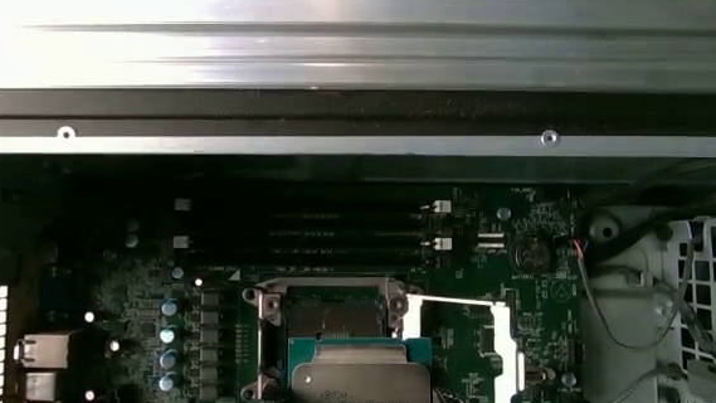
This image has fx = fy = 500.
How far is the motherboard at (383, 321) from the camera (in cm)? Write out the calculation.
True span ≈ 30.2 cm
Edges: (43, 321), (578, 322)
Span in pixels = √((578 − 43)² + (322 − 321)²) = 535 px
Distance from the camera = focal length × true span ÷ span in pixels = 500 × 30.2 ÷ 535 = 28.2 cm
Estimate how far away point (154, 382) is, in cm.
27.9
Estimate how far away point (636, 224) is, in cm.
30.5
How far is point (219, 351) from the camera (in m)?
0.28
